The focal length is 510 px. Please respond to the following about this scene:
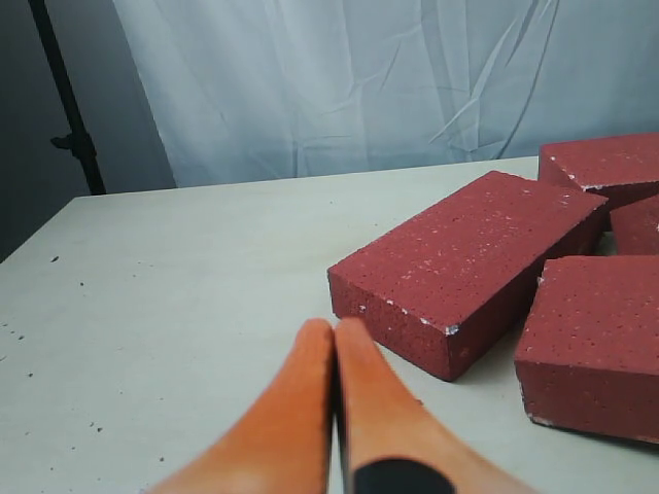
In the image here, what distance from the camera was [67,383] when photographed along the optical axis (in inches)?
15.79

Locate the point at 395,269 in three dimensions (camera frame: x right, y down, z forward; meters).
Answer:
(0.053, 0.035, 0.394)

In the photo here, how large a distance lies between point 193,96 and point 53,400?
0.456 m

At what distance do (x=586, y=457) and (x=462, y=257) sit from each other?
15.4 centimetres

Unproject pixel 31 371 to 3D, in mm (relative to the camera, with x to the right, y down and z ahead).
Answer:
(-242, 120, 418)

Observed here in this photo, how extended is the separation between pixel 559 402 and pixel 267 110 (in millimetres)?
541

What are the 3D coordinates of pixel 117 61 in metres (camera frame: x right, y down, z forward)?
(-0.290, -0.225, 0.706)

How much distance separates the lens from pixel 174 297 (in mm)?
486

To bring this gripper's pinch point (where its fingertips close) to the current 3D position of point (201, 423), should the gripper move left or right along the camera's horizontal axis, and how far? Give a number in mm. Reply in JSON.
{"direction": "left", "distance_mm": 89}

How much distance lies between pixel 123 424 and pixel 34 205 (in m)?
0.589

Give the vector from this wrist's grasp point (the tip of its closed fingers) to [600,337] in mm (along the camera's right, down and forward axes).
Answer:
(156, 34, 177)

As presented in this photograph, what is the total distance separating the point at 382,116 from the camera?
713 millimetres

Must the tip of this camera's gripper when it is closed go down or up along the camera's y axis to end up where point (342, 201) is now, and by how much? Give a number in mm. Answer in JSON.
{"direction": "up", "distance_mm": 60}

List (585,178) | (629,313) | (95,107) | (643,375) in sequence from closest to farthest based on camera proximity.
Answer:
(643,375)
(629,313)
(585,178)
(95,107)

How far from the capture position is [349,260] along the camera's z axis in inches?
16.26

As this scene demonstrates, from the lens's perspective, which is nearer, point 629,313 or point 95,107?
point 629,313

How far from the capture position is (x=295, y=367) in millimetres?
92

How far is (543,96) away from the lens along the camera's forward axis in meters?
0.691

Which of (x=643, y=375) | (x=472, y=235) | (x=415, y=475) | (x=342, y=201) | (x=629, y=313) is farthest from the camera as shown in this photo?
(x=342, y=201)

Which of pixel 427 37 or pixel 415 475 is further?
pixel 427 37

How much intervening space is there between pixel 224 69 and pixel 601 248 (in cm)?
50.9

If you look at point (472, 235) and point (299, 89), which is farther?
point (299, 89)

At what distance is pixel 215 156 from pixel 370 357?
694 mm

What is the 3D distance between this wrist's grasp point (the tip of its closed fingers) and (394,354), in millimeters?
276

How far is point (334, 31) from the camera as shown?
0.662 m

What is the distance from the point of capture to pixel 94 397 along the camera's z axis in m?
0.383

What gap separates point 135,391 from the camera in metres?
0.384
